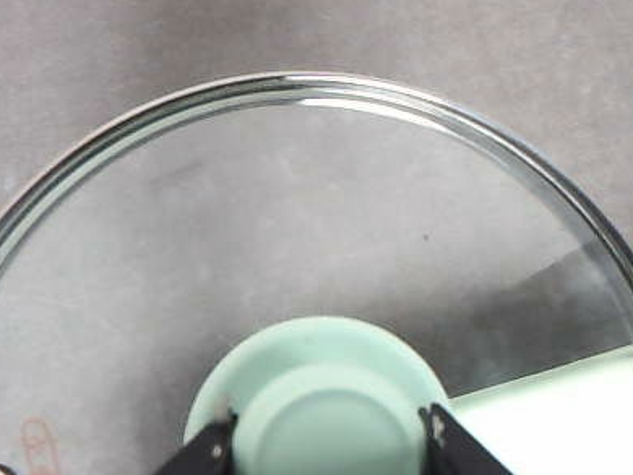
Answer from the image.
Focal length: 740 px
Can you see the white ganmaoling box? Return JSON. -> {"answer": false}
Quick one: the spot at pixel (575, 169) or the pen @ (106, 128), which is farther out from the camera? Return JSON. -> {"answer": null}
Checking: how far is the spot at pixel (400, 376) from my camera right now (m)? Return JSON. -> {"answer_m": 0.116}
How far does the round green knob @ (328, 456) lie from the point of view of this shot (m)? Return JSON. -> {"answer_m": 0.105}
